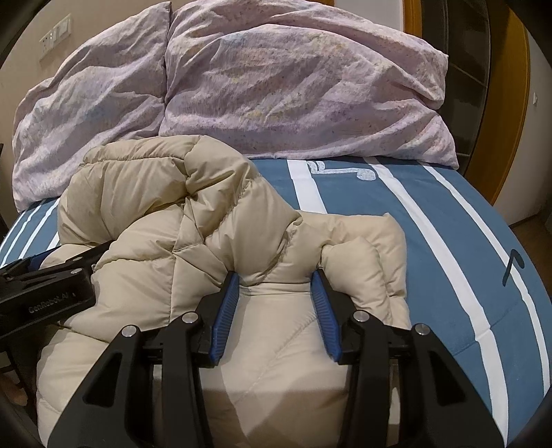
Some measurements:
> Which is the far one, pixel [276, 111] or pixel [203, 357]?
pixel [276, 111]
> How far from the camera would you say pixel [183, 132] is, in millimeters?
302
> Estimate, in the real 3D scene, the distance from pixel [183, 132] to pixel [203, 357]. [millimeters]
337
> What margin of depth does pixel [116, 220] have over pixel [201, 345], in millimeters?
47
